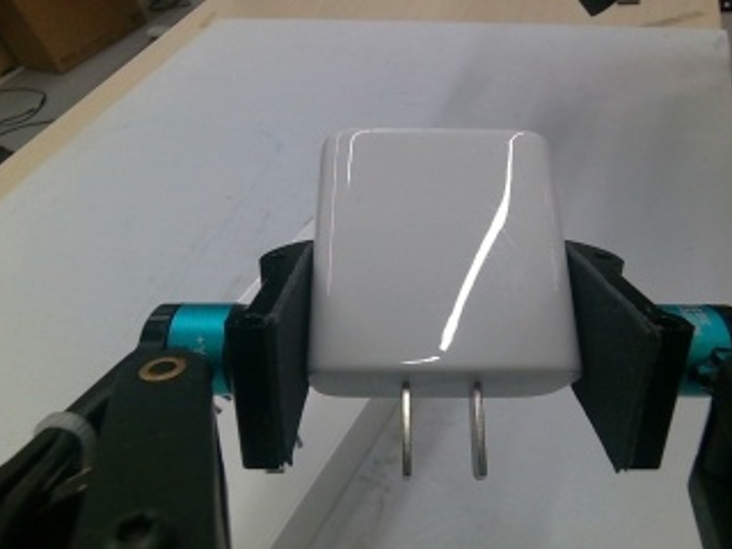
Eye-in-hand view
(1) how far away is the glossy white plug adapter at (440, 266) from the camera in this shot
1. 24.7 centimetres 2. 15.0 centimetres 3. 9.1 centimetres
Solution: 3
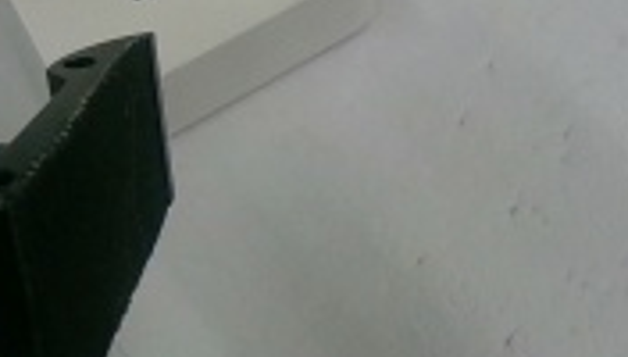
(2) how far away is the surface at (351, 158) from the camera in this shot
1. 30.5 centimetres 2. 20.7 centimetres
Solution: 2
